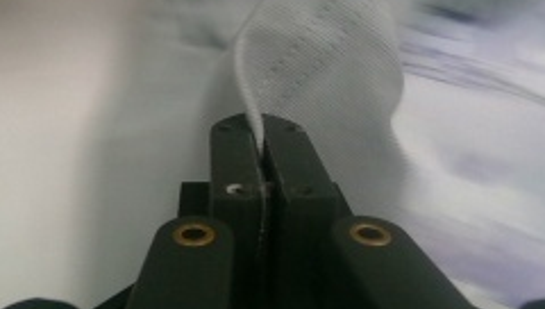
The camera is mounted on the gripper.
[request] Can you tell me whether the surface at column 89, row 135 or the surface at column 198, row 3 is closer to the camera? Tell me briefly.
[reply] The surface at column 89, row 135 is nearer the lens.
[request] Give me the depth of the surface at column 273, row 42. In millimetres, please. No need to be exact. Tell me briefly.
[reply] 150 millimeters from the camera.
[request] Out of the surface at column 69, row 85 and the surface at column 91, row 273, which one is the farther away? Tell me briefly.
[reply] The surface at column 69, row 85 is the more distant one.
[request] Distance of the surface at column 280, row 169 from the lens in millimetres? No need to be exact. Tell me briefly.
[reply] I'd estimate 90 millimeters.
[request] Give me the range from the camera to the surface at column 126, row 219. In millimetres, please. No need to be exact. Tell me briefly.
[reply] That's 163 millimeters.
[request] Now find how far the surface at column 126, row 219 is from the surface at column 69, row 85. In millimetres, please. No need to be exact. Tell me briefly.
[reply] About 75 millimeters apart.
